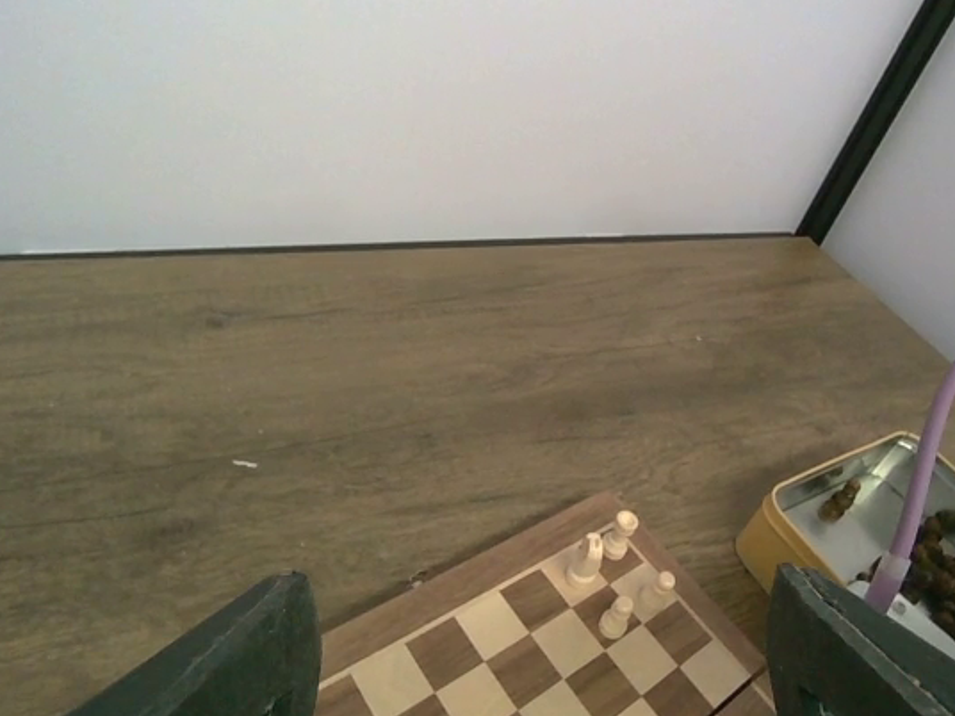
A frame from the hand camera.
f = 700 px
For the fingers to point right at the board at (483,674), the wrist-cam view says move down.
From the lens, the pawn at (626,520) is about seventeen inches away.
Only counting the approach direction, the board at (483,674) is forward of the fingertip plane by seven inches.
